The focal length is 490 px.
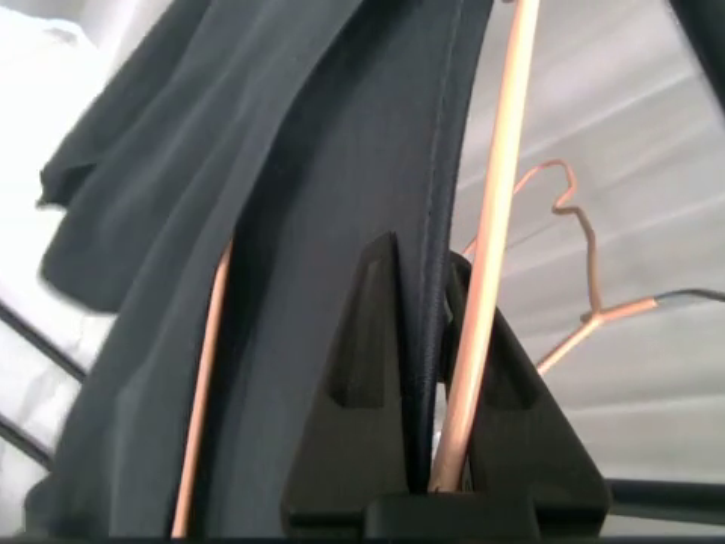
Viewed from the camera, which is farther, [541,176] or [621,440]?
[621,440]

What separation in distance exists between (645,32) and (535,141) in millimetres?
203

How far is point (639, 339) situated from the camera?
2.903 feet

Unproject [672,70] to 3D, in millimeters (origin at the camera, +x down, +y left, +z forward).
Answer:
(-253, -390, 600)

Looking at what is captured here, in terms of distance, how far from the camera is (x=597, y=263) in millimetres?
834

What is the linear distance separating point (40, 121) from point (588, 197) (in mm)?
1118

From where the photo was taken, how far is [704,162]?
2.133 feet

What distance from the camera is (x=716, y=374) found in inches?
33.33

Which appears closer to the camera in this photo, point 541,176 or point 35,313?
point 541,176

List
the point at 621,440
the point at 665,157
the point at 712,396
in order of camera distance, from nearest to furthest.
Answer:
the point at 665,157 < the point at 712,396 < the point at 621,440

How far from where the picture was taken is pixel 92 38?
1.124m

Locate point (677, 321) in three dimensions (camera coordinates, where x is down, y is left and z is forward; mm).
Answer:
(85, -542, 824)

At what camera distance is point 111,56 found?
111.3 centimetres

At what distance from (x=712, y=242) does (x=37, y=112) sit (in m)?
1.312

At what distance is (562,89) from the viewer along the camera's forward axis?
0.686 metres

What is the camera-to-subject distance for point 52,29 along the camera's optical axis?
112.6cm

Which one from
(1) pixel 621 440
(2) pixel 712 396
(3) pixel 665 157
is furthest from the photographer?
(1) pixel 621 440

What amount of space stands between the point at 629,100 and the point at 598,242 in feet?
0.801

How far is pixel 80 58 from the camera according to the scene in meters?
1.152

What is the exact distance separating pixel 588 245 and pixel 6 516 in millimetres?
1107

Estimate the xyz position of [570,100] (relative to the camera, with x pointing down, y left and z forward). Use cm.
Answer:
(-24.5, -29.7, 69.0)

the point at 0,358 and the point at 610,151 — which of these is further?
the point at 0,358

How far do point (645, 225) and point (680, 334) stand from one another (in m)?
0.235
